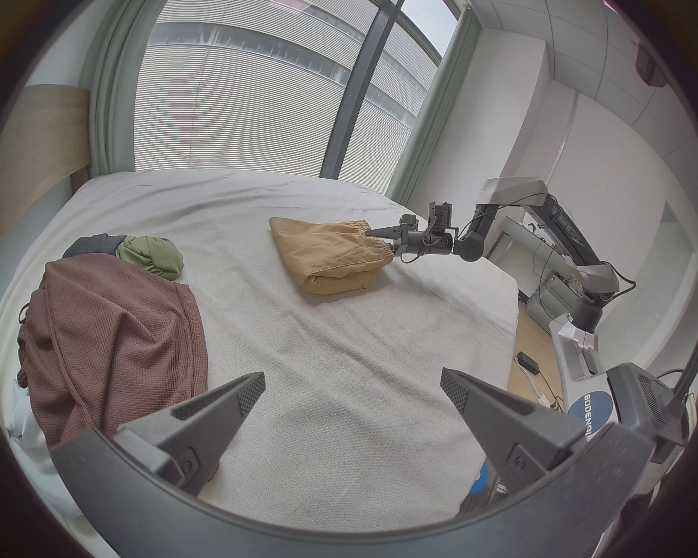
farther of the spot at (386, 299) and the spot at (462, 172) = The spot at (462, 172)
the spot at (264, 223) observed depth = 18.0 inches
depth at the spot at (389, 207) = 44.1 inches
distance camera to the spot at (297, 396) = 7.4 inches
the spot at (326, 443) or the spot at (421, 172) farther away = The spot at (421, 172)
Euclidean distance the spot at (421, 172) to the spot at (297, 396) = 88.7 inches
